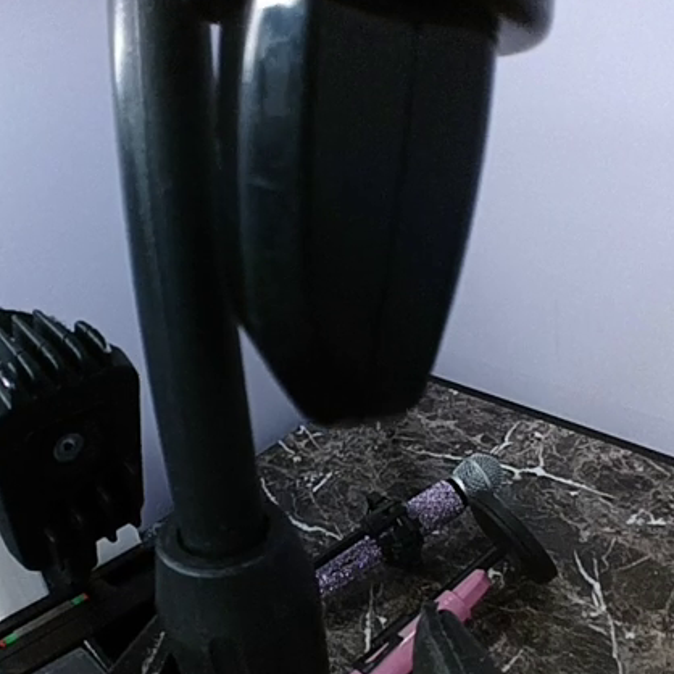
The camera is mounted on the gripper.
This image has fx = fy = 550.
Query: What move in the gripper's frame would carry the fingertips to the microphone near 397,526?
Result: Right: 81 millimetres / down: 239 millimetres / forward: 286 millimetres
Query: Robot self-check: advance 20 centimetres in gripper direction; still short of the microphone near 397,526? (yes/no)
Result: Yes
